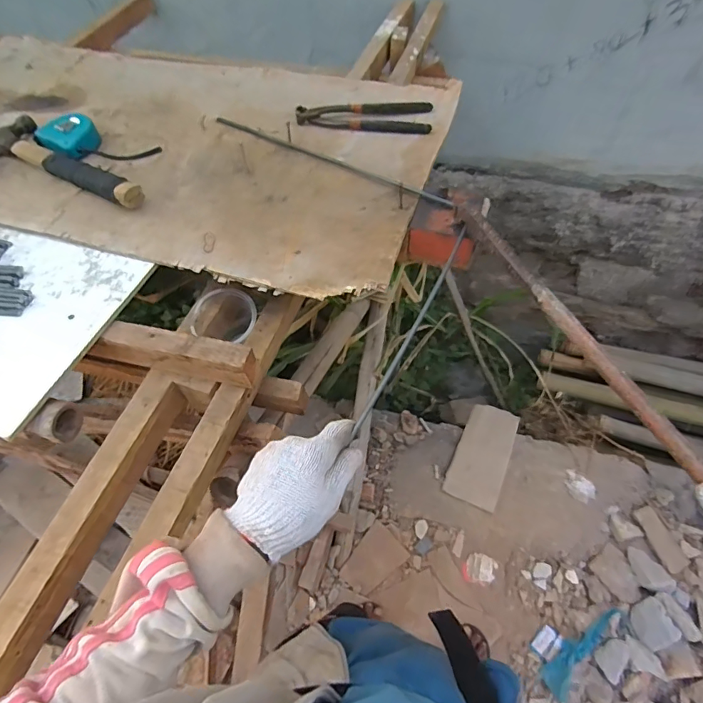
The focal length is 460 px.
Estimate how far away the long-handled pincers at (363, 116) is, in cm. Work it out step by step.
Edges: (295, 111), (432, 111)
Actual span ≈ 23.4 cm
Apparent span = 432 − 295 = 137 px
Depth = focal length × actual span ÷ apparent span = 460 × 23.4 ÷ 137 = 78.6 cm
